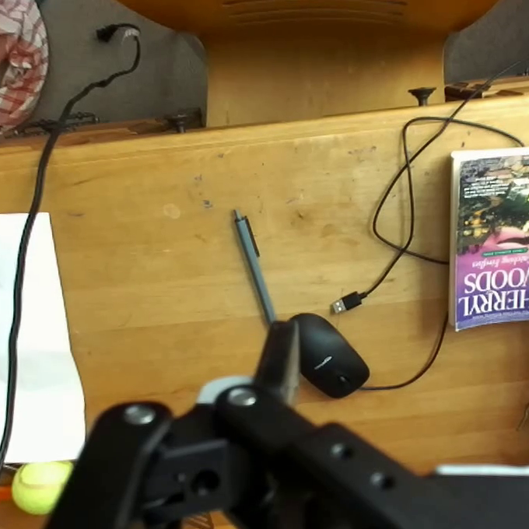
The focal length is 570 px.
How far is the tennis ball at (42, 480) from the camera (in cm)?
59.2
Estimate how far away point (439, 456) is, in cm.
66.6
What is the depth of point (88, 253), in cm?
56.2
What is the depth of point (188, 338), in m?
0.60
